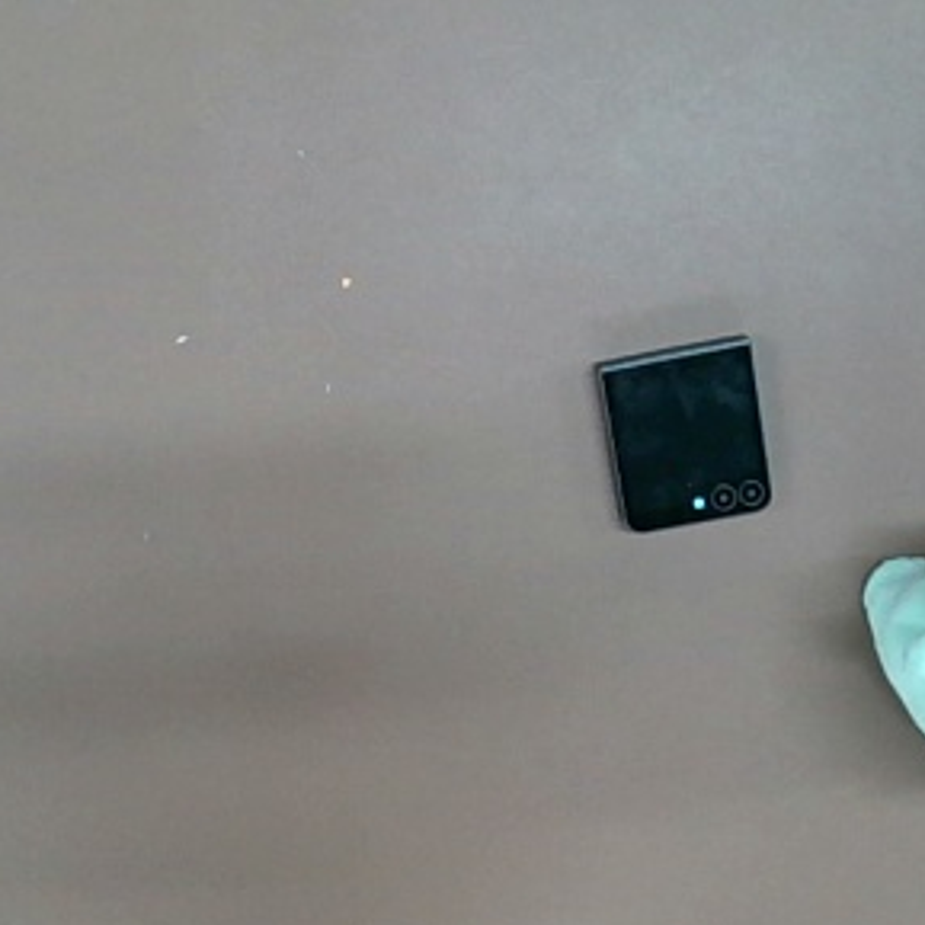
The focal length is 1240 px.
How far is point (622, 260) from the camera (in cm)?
57.8
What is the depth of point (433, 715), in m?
0.630
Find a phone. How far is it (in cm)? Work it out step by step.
Location: (683, 401)
Edges: (672, 349), (701, 520)
Apparent size = sqrt((701 - 672)^2 + (520 - 349)^2) = 173 px
Physical size ≈ 8.2 cm
Distance = focal length * physical size / apparent size = 1240 * 8.2 / 173 = 58.8 cm
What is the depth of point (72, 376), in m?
0.595
